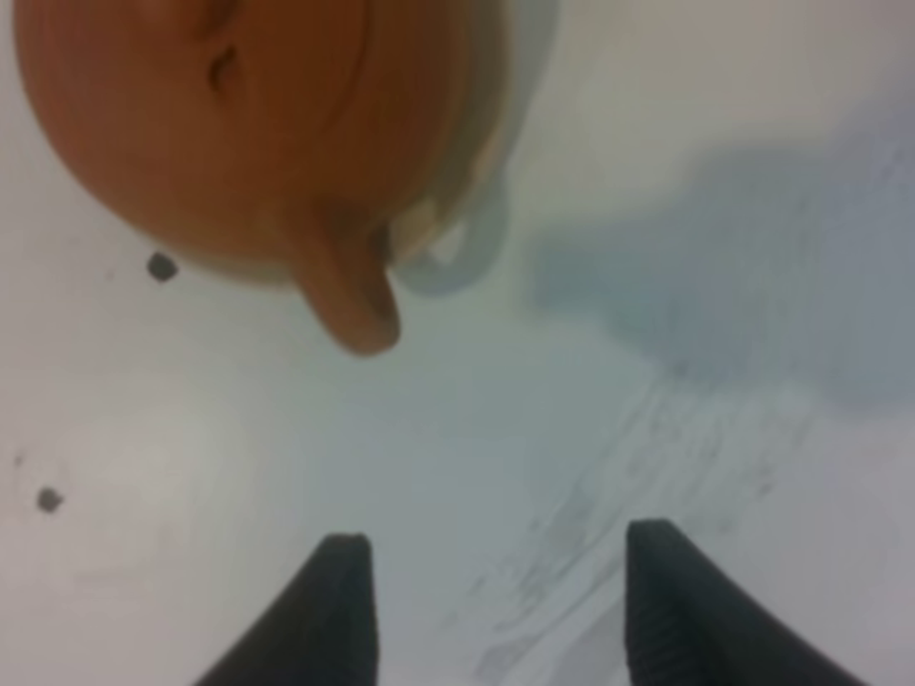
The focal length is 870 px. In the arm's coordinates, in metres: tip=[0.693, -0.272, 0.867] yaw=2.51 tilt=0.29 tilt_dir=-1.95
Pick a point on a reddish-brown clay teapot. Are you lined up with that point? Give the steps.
Reddish-brown clay teapot: pixel (249, 129)
Going straight down, the gripper lands at: (486, 407)
Gap right in the picture ~ -0.042 m
Gap up in the picture ~ 0.063 m
Picture right, in the arm's axes = (cos(yaw), sin(yaw)) = (cos(2.51), sin(2.51)) = (-0.807, 0.590)
Picture up, in the arm's axes = (-sin(yaw), cos(yaw)) = (-0.590, -0.807)
Move = gap right * picture right + gap up * picture up = -0.042 * (-0.807, 0.590) + 0.063 * (-0.590, -0.807) = (-0.003, -0.076) m
New position = tip + move = (0.693, -0.272) + (-0.003, -0.076) = (0.690, -0.348) m
Distance to move = sqrt((-0.003)**2 + (-0.076)**2) = 0.076 m
Lined up (within 0.02 m)? 0.076 >= 0.02, so no
